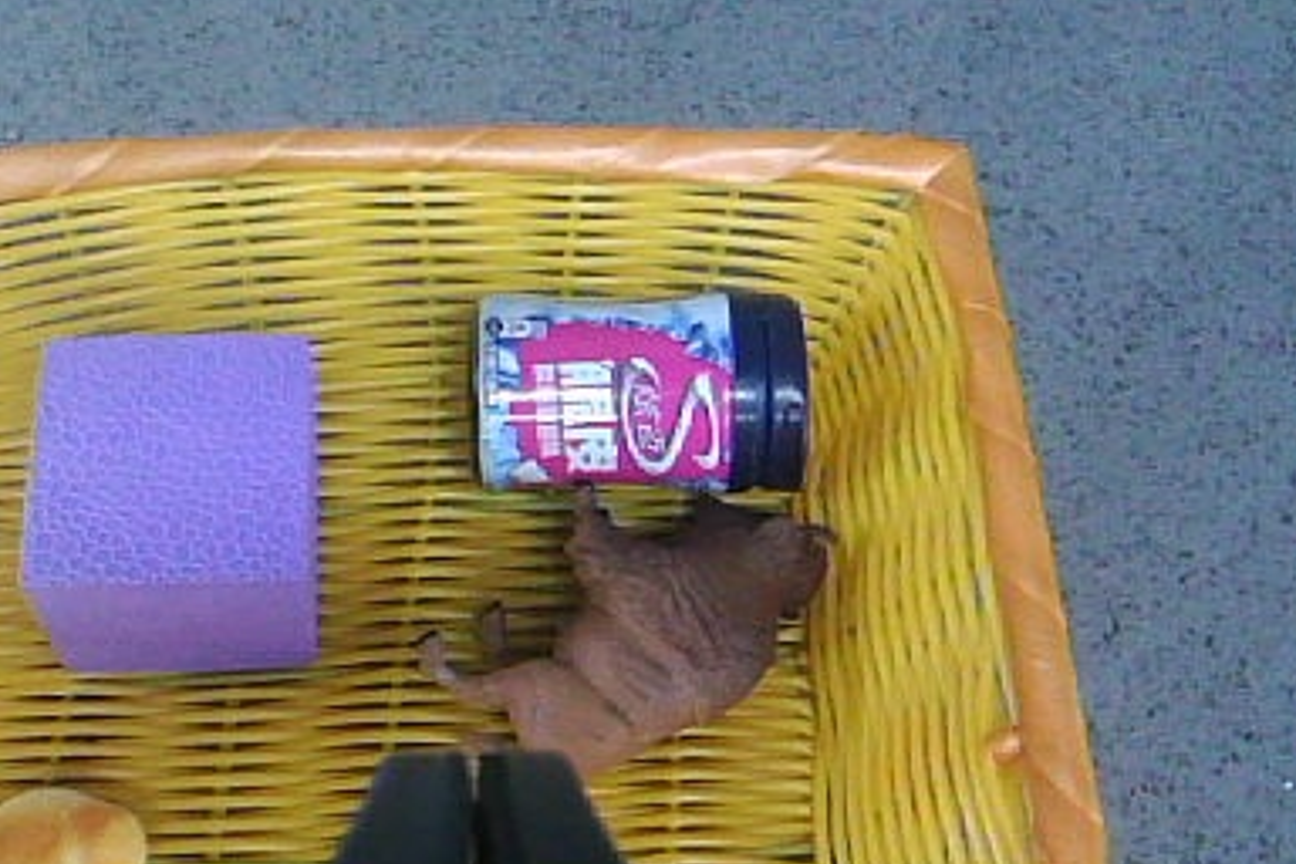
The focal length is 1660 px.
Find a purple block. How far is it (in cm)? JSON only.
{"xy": [170, 501], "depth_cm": 35.6}
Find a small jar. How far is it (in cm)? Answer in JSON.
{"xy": [659, 393], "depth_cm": 38.7}
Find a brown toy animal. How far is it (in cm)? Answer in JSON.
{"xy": [666, 646], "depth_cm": 37.0}
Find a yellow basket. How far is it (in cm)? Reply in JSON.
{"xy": [869, 848], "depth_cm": 35.9}
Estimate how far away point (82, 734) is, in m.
0.393
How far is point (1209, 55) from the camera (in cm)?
49.4
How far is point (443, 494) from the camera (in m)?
0.421
